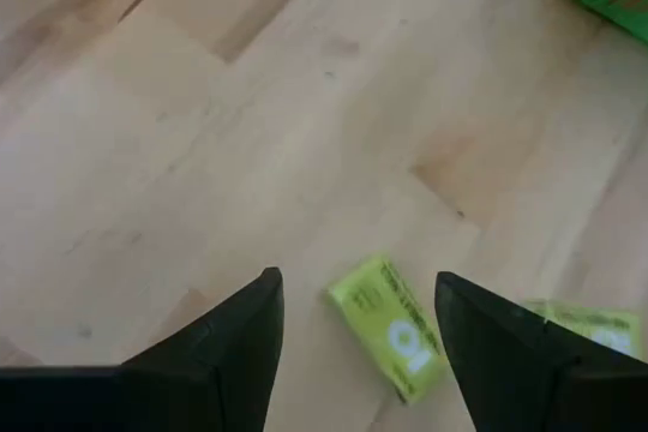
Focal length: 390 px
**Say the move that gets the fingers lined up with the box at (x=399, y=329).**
2.0 centimetres to the right and 4.4 centimetres down

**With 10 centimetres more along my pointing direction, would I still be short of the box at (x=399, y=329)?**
no

